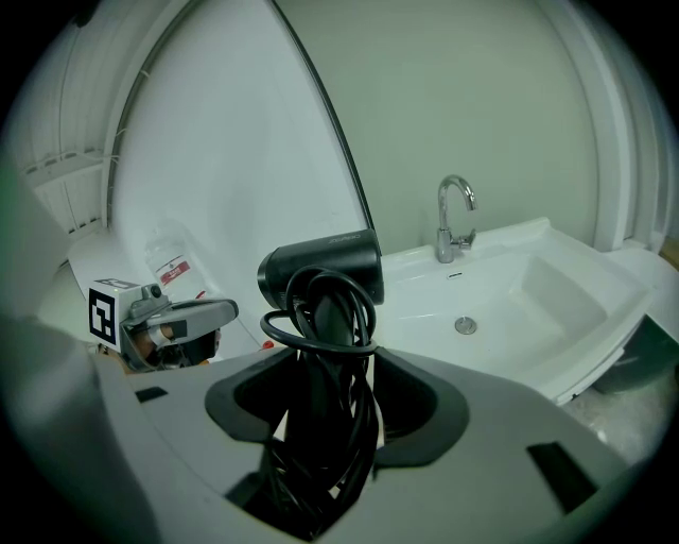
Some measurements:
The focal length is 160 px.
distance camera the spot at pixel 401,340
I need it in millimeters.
Roughly 445 mm.
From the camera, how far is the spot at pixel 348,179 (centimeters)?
Roughly 51.9 cm.
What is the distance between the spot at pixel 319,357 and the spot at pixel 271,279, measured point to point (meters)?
Roughly 0.082 m.
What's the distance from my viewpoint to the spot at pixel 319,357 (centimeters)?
Roughly 9.5 cm.
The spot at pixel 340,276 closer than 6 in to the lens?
Yes.
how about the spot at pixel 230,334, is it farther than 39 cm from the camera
Yes.
